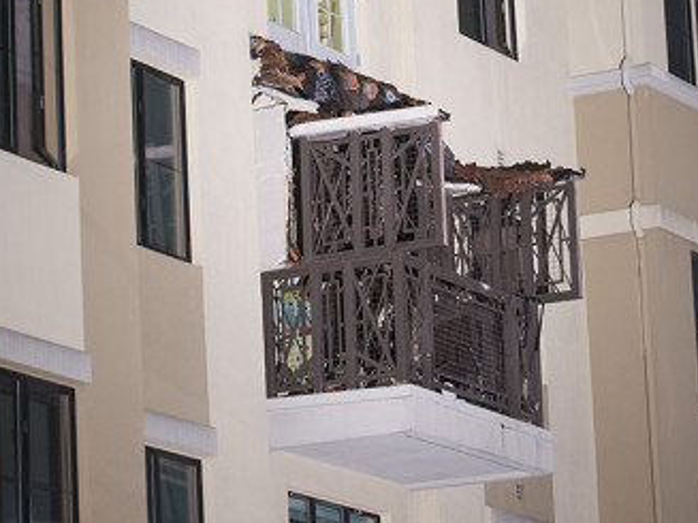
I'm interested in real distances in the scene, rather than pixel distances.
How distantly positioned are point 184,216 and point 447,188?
376cm

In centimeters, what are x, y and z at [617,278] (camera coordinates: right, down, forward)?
(296, 19, 3145)

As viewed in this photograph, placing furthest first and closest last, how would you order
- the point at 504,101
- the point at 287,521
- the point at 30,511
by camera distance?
the point at 504,101, the point at 287,521, the point at 30,511

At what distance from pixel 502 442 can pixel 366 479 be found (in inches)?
55.5

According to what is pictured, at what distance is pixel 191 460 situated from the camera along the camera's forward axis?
24378 millimetres

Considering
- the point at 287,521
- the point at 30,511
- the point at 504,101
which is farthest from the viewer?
the point at 504,101

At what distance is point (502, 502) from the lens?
2894cm

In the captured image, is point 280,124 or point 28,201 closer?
point 28,201

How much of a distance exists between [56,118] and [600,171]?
35.5 ft

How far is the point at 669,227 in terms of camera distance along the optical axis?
31.7m

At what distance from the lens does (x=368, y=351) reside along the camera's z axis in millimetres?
25258

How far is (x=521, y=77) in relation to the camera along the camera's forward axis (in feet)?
102

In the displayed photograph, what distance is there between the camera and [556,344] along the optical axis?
3029 cm

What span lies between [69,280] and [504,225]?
23.7 feet

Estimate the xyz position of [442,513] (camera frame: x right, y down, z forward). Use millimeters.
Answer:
(909, 2439, 27686)

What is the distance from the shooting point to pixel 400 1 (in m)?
28.9

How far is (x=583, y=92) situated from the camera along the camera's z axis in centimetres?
3197

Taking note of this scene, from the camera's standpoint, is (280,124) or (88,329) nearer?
(88,329)

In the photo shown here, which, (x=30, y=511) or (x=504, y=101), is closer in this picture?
(x=30, y=511)

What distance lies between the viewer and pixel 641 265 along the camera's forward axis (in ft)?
103

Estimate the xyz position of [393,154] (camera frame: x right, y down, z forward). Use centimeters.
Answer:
(40, -95, 2548)

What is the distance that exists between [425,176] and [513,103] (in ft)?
17.8

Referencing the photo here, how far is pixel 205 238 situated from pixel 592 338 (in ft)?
25.4
